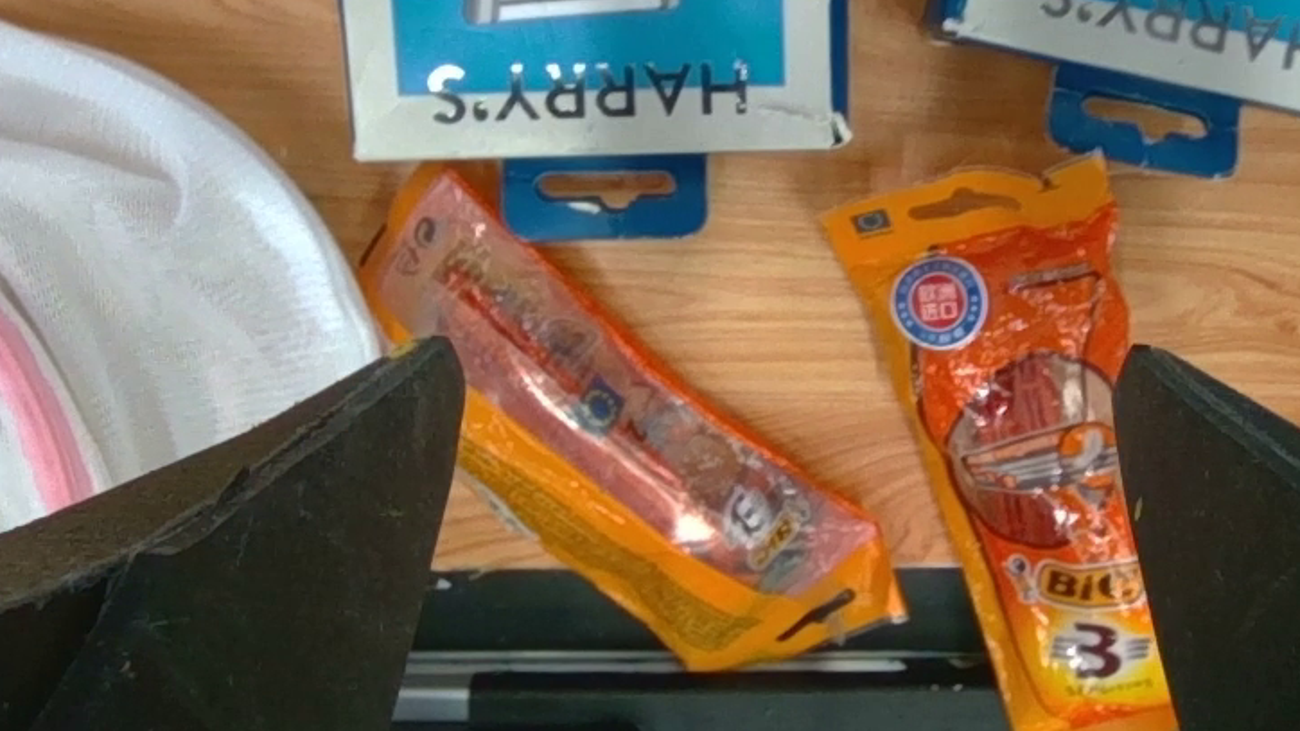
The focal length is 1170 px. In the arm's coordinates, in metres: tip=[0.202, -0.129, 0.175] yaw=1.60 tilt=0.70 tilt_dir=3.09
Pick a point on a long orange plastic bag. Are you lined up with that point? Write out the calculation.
Long orange plastic bag: pixel (744, 561)
Where the gripper would land if lowered vertically: (753, 188)
Error right in the picture: about -0.004 m
Error up in the picture: about -0.099 m
Picture right, in the arm's axes = (cos(yaw), sin(yaw)) = (cos(1.60), sin(1.60)) = (-0.029, 1.000)
Picture up, in the arm's axes = (-sin(yaw), cos(yaw)) = (-1.000, -0.029)
Move = error right * picture right + error up * picture up = -0.004 * (-0.029, 1.000) + (-0.099) * (-1.000, -0.029) = (0.099, -0.001) m
New position = tip + move = (0.202, -0.129) + (0.099, -0.001) = (0.301, -0.130) m
Distance to move = sqrt(0.099^2 + (-0.001)^2) = 0.099 m
Lined up (within 0.02 m)? 0.099 >= 0.02, so no
